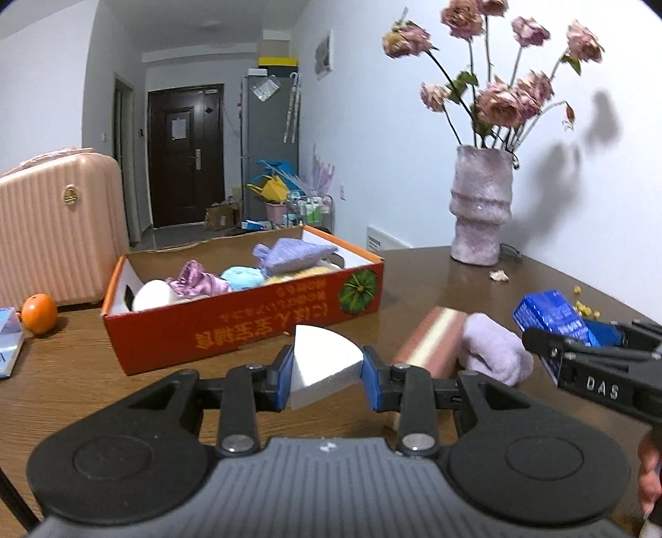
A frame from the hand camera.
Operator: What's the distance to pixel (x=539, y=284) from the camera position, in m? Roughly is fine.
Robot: around 0.5 m
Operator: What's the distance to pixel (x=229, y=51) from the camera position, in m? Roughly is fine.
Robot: around 3.3 m
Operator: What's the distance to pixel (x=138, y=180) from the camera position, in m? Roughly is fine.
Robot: around 3.5 m
